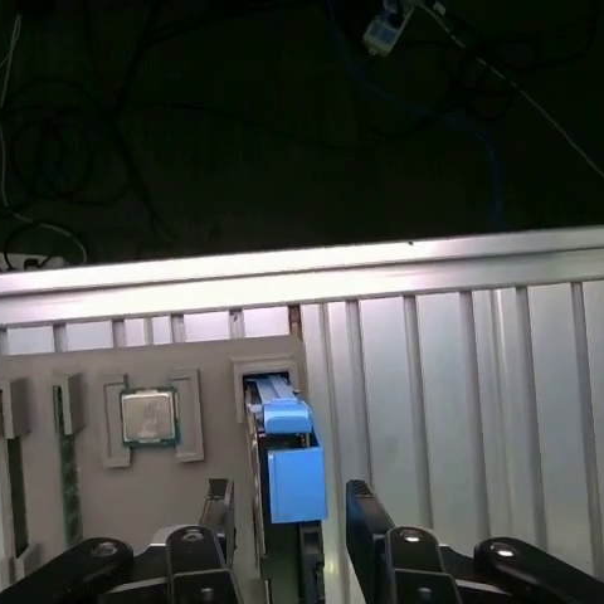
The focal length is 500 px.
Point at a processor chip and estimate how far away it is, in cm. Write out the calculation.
Position in the image: (147, 409)
Endpoints: (147, 389), (150, 444)
Span in the image = √((150 − 147)² + (444 − 389)²) = 55 px
Physical span ≈ 3.6 cm
Distance = focal length × physical span ÷ span in the image = 500 × 3.6 ÷ 55 = 32.7 cm
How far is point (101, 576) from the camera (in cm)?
9.5
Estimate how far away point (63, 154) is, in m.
1.168
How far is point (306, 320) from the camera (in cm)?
34.0
